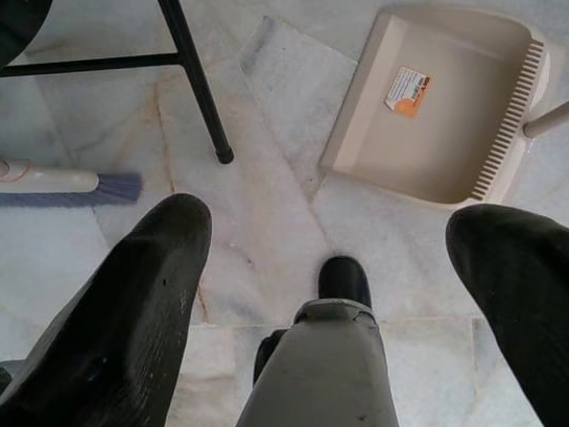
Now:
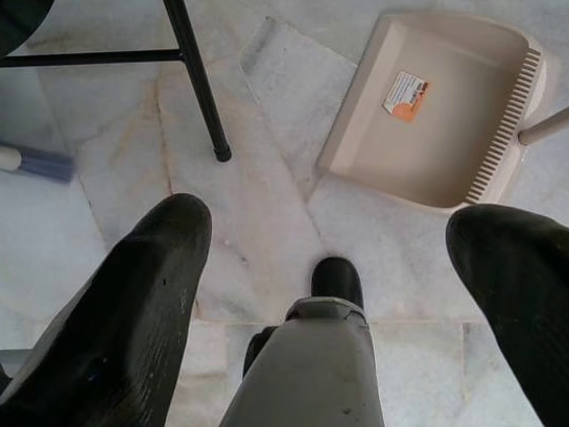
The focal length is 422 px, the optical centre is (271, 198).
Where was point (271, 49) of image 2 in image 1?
[270, 49]
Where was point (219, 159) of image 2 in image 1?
[221, 161]
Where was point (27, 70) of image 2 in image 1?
[27, 79]
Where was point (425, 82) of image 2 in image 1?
[426, 77]
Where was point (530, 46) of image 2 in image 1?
[533, 37]
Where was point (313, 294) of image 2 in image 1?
[321, 296]
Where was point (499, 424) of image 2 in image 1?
[512, 420]
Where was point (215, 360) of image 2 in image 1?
[223, 363]
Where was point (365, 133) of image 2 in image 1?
[368, 130]
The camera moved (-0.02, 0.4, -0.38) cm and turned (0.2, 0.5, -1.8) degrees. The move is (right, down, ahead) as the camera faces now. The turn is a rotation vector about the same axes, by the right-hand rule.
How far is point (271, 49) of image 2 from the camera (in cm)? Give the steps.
Match in image 1: (270, 49)
Lens distortion: small
Corrected for the turn = (270, 49) rotated by (-0.2, -0.5, 1.8) degrees = (271, 51)
Parallax in y = 51 - 49 = 2 px, too small to triangulate
Depth ≈ 66.0 cm
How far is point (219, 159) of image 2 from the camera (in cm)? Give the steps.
Match in image 1: (221, 161)
Lens distortion: small
Corrected for the turn = (221, 161) rotated by (-0.2, -0.5, 1.8) degrees = (218, 161)
Parallax in y = 161 - 159 = 2 px, too small to triangulate
Depth ≈ 65.2 cm
